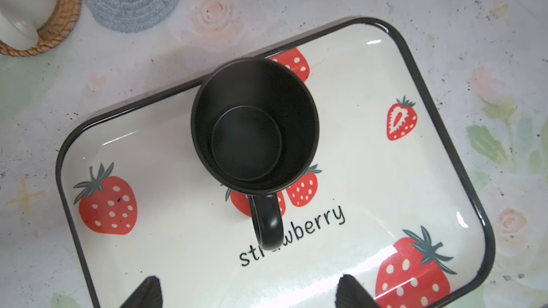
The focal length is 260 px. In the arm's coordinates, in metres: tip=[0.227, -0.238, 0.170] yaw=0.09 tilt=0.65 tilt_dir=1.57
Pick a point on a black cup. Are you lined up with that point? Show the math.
Black cup: pixel (255, 123)
Going straight down, the gripper lands at: (237, 234)
Offset right in the image ≈ 0.017 m
Offset up in the image ≈ 0.096 m
Image right, in the arm's axes = (cos(yaw), sin(yaw)) = (cos(0.09), sin(0.09)) = (0.996, 0.090)
Image up, in the arm's axes = (-sin(yaw), cos(yaw)) = (-0.090, 0.996)
Move = offset right × image right + offset up × image up = 0.017 × (0.996, 0.090) + 0.096 × (-0.090, 0.996) = (0.008, 0.097) m
Goal = tip + move = (0.227, -0.238) + (0.008, 0.097) = (0.235, -0.141) m
Distance to move = √(0.008² + 0.097²) = 0.097 m
Lined up (within 0.02 m)? 0.097 ≥ 0.02, so no
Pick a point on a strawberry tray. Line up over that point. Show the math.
Strawberry tray: pixel (169, 250)
Going straight down, the gripper lands at: (237, 234)
Offset right in the image ≈ -0.060 m
Offset up in the image ≈ -0.013 m
Image right, in the arm's axes = (cos(yaw), sin(yaw)) = (cos(0.09), sin(0.09)) = (0.996, 0.090)
Image up, in the arm's axes = (-sin(yaw), cos(yaw)) = (-0.090, 0.996)
Move = offset right × image right + offset up × image up = -0.060 × (0.996, 0.090) + (-0.013) × (-0.090, 0.996) = (-0.059, -0.018) m
Goal = tip + move = (0.227, -0.238) + (-0.059, -0.018) = (0.168, -0.256) m
Distance to move = √((-0.059)² + (-0.018)²) = 0.062 m
Lined up before the move (within 0.02 m)? 0.062 ≥ 0.02, so no
